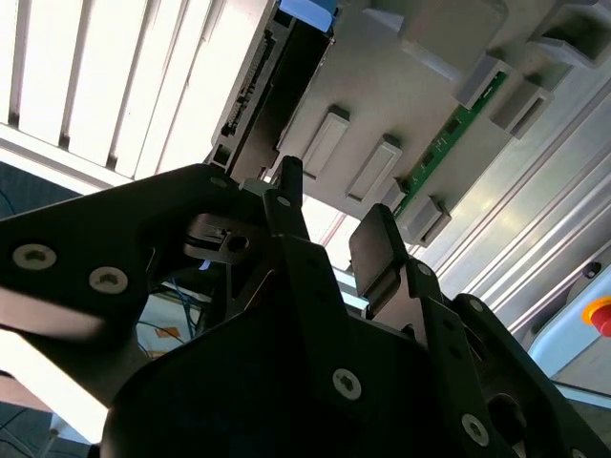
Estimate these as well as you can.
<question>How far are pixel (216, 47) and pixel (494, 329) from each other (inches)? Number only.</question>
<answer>10.1</answer>
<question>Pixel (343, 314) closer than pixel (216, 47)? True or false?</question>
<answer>True</answer>
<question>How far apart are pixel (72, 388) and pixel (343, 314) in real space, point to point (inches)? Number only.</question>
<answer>2.0</answer>
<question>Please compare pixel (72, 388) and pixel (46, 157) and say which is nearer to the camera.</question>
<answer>pixel (72, 388)</answer>
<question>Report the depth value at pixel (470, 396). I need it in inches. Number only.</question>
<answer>3.0</answer>
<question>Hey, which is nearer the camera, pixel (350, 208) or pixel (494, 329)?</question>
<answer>pixel (494, 329)</answer>
